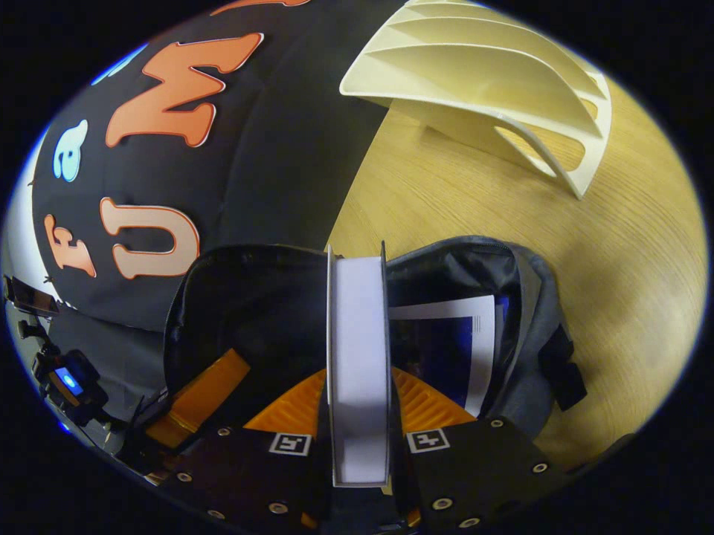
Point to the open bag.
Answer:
(519,297)

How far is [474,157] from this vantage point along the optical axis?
0.834 feet

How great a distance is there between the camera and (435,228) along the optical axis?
1.051 ft

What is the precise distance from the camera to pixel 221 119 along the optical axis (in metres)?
0.348

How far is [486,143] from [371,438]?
296 mm

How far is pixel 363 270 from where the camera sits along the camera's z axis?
147 mm

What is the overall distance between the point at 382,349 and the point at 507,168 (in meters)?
0.256

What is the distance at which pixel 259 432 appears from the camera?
6.1 cm

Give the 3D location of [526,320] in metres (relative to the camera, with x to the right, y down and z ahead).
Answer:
(0.129, 0.044, 0.141)

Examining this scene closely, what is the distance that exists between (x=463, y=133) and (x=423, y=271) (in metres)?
0.186

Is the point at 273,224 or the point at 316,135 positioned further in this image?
the point at 273,224

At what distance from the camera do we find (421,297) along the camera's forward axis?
0.934ft

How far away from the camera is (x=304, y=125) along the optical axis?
1.437ft

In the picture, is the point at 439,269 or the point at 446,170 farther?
the point at 446,170

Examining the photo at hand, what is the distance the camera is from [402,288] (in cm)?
31.3

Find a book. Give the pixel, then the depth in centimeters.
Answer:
(357, 326), 13.1 centimeters

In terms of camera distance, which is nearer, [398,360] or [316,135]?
[398,360]

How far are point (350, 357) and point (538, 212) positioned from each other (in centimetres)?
22.5

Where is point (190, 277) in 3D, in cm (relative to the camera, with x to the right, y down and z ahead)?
(-11.9, 0.7, 13.9)

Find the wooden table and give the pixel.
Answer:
(616, 282)
